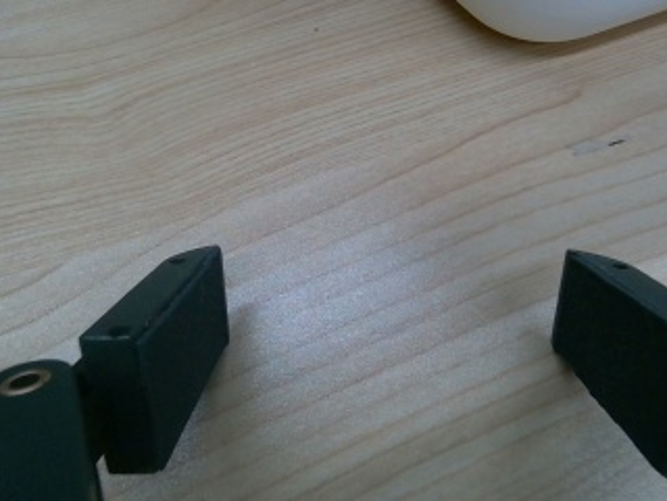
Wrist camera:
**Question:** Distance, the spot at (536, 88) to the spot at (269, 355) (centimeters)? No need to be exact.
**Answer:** I get 12 centimetres.

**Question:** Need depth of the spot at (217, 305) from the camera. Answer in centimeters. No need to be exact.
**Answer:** 9 centimetres, roughly.

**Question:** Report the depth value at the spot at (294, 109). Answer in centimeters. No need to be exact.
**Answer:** It's 14 centimetres away.

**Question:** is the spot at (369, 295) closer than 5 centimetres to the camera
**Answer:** no

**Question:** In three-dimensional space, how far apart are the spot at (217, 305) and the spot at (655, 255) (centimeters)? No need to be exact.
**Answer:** ~11 centimetres

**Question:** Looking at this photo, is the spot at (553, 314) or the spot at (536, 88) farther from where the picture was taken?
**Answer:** The spot at (536, 88), I'd say.

